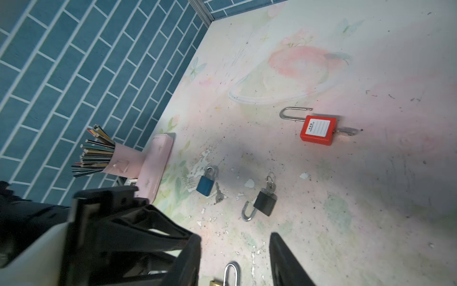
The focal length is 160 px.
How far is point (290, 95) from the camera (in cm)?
33.4
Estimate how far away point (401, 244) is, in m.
0.185
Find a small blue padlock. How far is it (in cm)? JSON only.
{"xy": [207, 180], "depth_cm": 36.8}
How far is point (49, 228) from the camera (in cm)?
14.1
